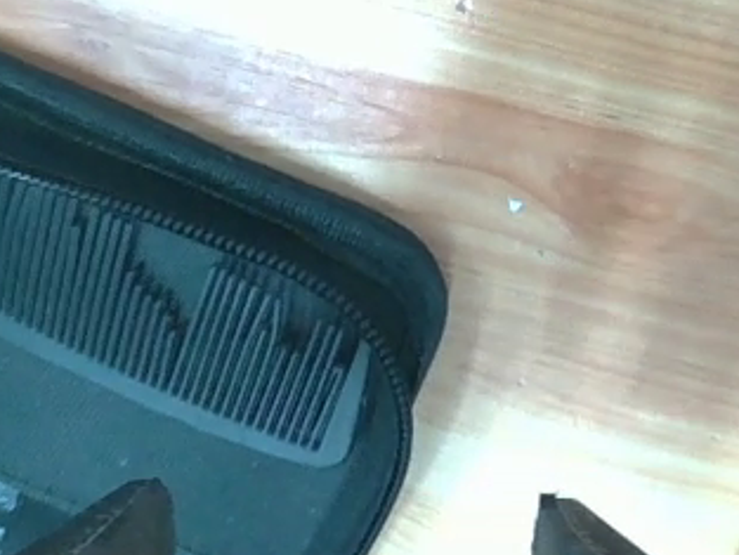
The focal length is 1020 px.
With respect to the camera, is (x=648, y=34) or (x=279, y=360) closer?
(x=648, y=34)

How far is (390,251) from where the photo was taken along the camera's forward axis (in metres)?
0.164

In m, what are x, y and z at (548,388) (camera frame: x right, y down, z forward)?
(0.031, 0.019, 0.172)

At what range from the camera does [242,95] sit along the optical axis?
162 mm

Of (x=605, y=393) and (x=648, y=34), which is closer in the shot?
(x=648, y=34)

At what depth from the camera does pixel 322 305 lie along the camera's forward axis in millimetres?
167

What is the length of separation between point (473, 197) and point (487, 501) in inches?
2.40

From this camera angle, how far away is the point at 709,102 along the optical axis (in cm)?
14.4

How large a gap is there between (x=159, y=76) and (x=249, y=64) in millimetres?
16

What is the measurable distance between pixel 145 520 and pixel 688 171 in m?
0.092

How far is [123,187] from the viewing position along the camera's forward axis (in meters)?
0.162

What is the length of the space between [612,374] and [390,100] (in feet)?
0.189

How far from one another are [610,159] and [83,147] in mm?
81

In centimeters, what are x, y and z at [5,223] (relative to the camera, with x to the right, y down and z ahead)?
(-6.2, -0.9, 17.6)

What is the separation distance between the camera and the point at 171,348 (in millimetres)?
179

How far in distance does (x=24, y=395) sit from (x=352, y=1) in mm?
100

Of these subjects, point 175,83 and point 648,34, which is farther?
point 175,83

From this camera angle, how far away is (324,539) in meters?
0.194

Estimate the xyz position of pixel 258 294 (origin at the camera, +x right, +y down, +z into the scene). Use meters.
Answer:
(-0.018, 0.003, 0.169)

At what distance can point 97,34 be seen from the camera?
16.4 cm

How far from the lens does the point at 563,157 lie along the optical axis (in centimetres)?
15.3
